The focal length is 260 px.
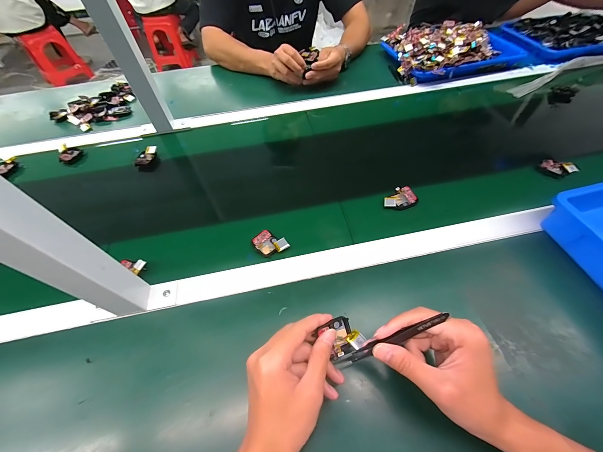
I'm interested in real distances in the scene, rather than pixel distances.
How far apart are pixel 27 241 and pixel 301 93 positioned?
2.330 ft

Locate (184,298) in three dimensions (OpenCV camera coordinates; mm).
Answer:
(-172, 107, 377)

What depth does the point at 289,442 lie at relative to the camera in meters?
0.219

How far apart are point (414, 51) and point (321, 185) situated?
770 millimetres

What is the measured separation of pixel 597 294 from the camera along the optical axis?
355 mm

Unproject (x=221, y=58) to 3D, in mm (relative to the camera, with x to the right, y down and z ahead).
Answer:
(-233, -490, 748)

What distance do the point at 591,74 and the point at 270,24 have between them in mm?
1008

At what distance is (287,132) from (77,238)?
89.5cm

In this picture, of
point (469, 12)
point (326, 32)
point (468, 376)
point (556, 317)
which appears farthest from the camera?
point (326, 32)

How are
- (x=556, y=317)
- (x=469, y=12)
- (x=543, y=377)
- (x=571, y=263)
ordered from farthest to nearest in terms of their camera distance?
(x=469, y=12) > (x=571, y=263) > (x=556, y=317) > (x=543, y=377)

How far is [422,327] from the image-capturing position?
24.8 cm

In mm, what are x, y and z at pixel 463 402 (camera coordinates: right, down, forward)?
(138, 150, 218)

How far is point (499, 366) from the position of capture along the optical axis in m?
0.310

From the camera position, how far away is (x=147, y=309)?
363mm

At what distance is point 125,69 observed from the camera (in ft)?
1.625

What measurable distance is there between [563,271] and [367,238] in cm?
28.8

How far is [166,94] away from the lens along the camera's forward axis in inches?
29.03

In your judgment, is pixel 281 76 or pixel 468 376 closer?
pixel 468 376

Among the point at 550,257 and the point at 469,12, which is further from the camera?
the point at 469,12

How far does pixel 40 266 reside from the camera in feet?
0.781

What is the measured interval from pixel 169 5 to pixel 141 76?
86.33 inches

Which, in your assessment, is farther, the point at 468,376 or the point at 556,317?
the point at 556,317

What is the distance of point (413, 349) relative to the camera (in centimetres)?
26.8
